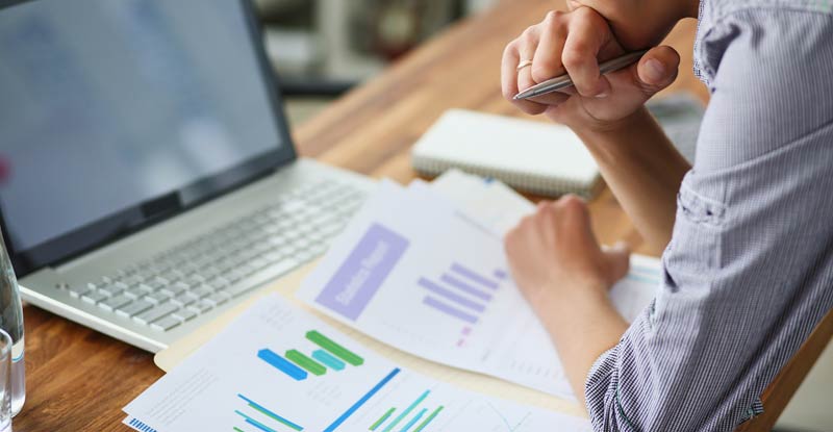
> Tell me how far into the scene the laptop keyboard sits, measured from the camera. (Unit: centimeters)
117.9 cm
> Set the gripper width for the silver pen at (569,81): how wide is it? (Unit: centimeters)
0.9 cm
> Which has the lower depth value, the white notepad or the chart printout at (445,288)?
the chart printout
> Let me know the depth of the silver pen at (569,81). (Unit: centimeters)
104.0 cm
